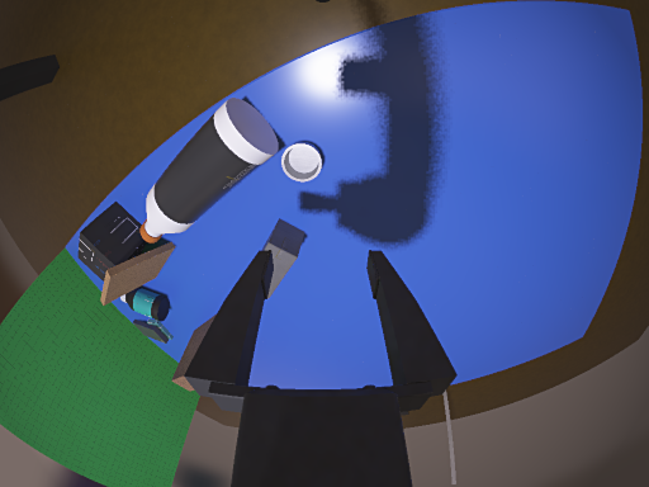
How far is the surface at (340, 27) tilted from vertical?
90°
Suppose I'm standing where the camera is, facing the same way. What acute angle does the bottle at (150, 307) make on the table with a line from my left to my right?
12°
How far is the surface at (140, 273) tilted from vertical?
23°
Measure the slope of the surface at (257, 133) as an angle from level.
90°
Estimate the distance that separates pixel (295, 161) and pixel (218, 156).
8 centimeters
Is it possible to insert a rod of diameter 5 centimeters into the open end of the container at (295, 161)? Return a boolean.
False
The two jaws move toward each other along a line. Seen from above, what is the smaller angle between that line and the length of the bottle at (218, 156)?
37°
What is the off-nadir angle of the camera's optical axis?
37°
